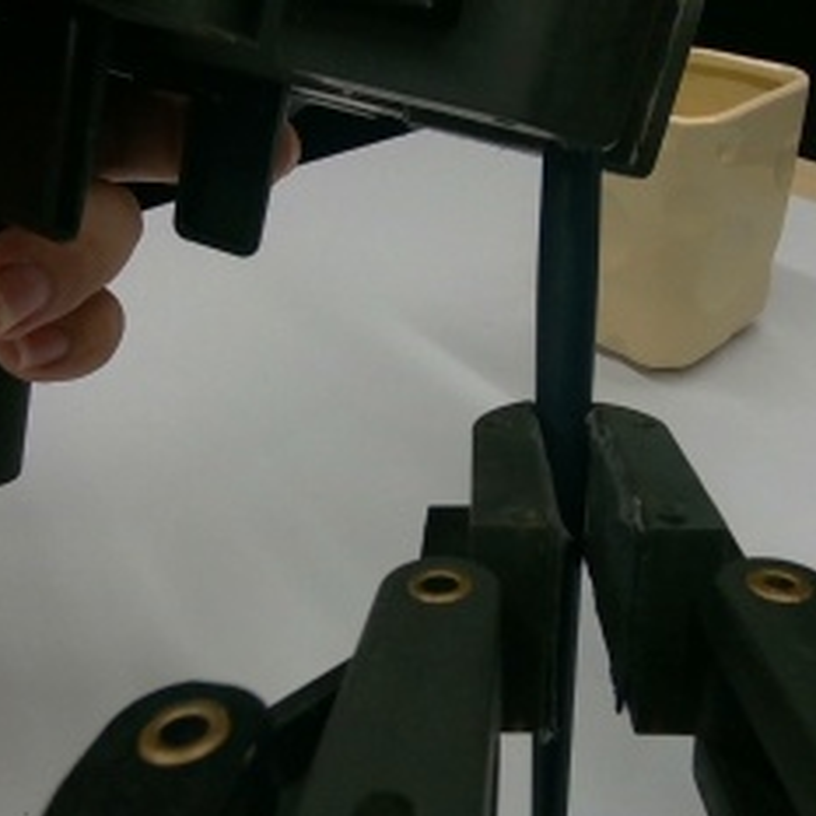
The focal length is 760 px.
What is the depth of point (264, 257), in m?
0.429
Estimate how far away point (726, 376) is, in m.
0.324
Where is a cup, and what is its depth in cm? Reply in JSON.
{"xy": [691, 218], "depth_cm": 27.5}
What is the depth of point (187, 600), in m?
0.243
